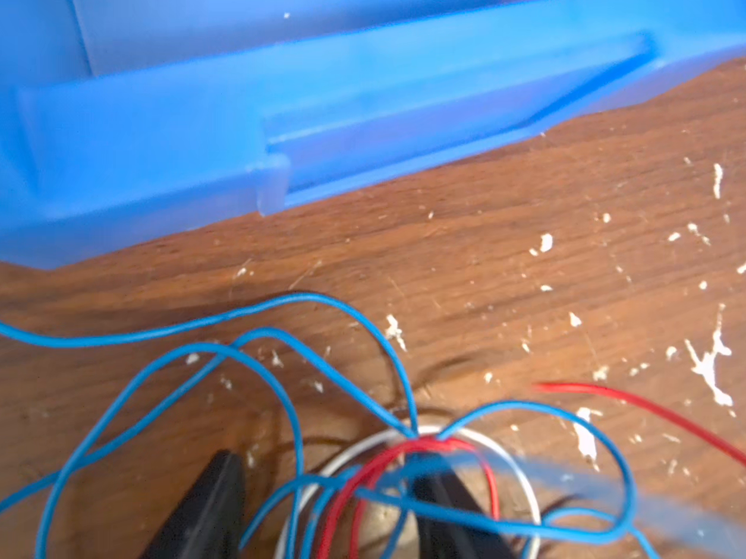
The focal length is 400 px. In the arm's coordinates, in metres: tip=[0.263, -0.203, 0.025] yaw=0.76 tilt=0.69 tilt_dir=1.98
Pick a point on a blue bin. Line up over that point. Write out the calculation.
Blue bin: pixel (229, 18)
Spot straight below the gripper: (315, 450)
Error right in the picture: about -0.026 m
Error up in the picture: about 0.108 m
Picture right, in the arm's axes = (cos(yaw), sin(yaw)) = (cos(0.76), sin(0.76)) = (0.725, 0.689)
Picture up, in the arm's axes = (-sin(yaw), cos(yaw)) = (-0.689, 0.725)
Move = error right * picture right + error up * picture up = -0.026 * (0.725, 0.689) + 0.108 * (-0.689, 0.725) = (-0.093, 0.060) m
Goal = tip + move = (0.263, -0.203) + (-0.093, 0.060) = (0.170, -0.143) m
Distance to move = sqrt((-0.093)^2 + 0.060^2) = 0.111 m
Lined up already (within 0.02 m)? 0.111 >= 0.02, so no
